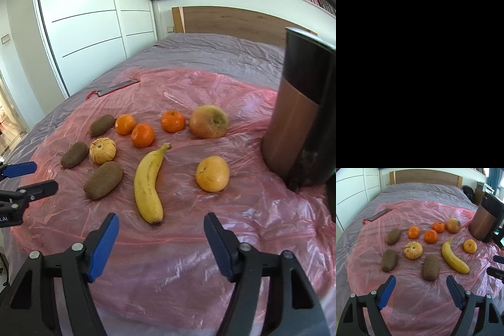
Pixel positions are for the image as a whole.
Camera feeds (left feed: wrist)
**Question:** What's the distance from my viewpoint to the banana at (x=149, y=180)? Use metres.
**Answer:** The banana at (x=149, y=180) appears at a camera distance of 0.224 m.

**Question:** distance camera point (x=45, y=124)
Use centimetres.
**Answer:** From the viewpoint of this photo, point (x=45, y=124) is 44.5 cm away.

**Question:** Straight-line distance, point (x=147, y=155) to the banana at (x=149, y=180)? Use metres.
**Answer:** The segment joining point (x=147, y=155) and the banana at (x=149, y=180) has a length of 0.048 m.

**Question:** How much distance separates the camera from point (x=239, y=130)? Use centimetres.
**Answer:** Relative to the camera, point (x=239, y=130) sits at a depth of 28.4 cm.

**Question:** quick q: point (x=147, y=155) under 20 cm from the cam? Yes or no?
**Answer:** No

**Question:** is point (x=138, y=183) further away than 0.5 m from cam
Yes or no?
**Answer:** No

